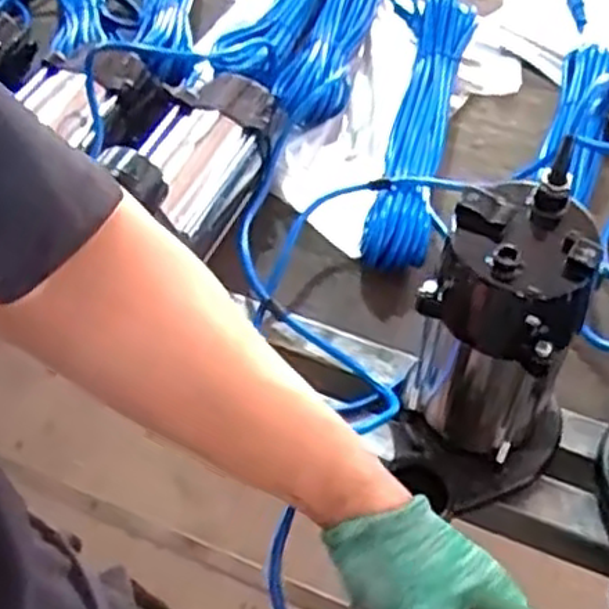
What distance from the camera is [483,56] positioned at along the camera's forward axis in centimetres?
93.8

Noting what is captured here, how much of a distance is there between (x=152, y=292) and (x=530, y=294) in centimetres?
20.2

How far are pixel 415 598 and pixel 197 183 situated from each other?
0.480 metres

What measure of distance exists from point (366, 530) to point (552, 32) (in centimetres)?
71.6

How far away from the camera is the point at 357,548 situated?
48.3 cm

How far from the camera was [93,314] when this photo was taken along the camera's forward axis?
1.453 ft

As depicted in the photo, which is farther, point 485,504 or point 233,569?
point 233,569

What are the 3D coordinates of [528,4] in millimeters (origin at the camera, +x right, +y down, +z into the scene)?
(270, -362, 1008)

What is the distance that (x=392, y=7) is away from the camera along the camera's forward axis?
3.159ft

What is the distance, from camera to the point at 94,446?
1.602 m

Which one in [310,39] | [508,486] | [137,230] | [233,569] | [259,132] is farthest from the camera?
[233,569]

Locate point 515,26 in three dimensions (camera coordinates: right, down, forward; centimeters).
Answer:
(25.1, -33.0, 99.5)

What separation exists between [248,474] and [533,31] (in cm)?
70.6

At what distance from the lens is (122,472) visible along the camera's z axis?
160.8 centimetres

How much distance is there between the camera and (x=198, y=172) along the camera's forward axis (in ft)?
2.656

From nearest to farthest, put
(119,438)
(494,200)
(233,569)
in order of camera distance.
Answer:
1. (494,200)
2. (233,569)
3. (119,438)

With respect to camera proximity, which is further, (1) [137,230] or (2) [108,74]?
(2) [108,74]

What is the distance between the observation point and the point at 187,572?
1437 millimetres

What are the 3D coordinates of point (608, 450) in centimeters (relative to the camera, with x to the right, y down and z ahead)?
(22.7, 10.9, 63.7)

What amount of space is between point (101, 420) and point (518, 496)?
1116 millimetres

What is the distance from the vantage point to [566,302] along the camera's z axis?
47.4cm

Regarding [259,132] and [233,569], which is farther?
[233,569]

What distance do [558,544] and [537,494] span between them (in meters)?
0.052
